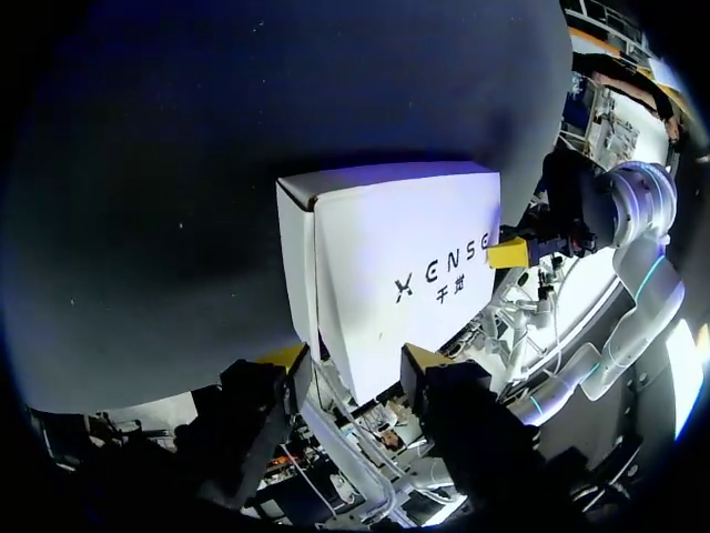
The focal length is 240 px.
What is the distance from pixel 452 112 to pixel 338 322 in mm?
183

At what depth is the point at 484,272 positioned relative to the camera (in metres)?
0.210

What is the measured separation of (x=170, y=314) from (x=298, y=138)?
0.139m

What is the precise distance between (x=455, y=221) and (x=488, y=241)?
0.072 metres

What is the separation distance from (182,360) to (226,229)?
132 mm

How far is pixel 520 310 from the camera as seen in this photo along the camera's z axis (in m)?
1.182

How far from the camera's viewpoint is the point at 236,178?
102 millimetres

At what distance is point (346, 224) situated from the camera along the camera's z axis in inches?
4.08

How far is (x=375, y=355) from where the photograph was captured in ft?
0.470

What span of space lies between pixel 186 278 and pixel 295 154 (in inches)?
3.81

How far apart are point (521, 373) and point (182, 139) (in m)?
1.681

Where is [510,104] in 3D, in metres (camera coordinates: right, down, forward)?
(0.191, -0.194, 0.195)

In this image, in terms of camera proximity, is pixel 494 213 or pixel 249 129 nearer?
pixel 249 129

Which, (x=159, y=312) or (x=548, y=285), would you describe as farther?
(x=548, y=285)

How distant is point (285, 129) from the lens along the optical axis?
101 mm

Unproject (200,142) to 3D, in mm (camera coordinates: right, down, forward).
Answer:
(-71, -54, 79)

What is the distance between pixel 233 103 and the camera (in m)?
0.077

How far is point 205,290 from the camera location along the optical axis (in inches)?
5.04

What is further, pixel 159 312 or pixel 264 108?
pixel 159 312

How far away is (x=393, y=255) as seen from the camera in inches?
4.93

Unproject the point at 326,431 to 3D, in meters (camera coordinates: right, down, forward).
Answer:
(-0.121, 0.679, 0.749)

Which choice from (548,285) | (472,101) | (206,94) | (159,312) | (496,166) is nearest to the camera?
(206,94)

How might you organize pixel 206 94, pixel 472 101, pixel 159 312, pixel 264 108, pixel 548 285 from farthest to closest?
pixel 548 285 > pixel 472 101 > pixel 159 312 > pixel 264 108 > pixel 206 94
